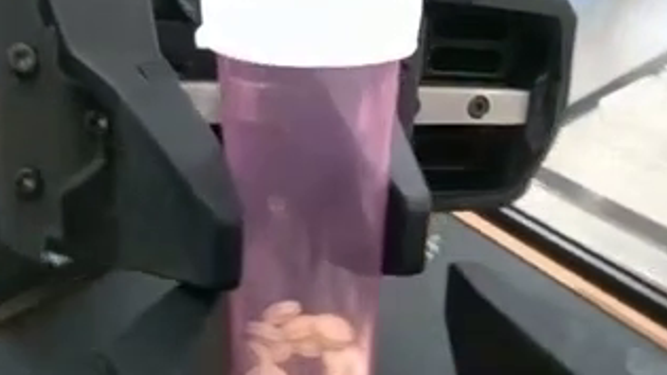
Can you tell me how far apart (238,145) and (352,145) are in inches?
0.57

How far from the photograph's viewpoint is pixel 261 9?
0.08 metres

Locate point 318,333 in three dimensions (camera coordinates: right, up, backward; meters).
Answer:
(-0.002, -0.020, -0.094)

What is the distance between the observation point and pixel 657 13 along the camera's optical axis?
3.08 meters

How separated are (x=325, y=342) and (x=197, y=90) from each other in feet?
0.27

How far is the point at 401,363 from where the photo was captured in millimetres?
507

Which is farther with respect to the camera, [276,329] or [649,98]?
[649,98]

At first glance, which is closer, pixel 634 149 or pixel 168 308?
pixel 168 308

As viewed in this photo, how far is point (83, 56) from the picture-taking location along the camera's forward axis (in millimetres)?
111

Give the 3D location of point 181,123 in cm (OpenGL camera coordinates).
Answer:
(-2.3, 1.0, -10.3)

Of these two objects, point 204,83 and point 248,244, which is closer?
point 248,244

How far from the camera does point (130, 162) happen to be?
10.5cm

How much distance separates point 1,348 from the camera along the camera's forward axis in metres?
0.53

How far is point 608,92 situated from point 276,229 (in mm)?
2676

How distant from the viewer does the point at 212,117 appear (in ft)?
0.52

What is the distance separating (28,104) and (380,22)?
77 mm

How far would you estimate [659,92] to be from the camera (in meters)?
2.54

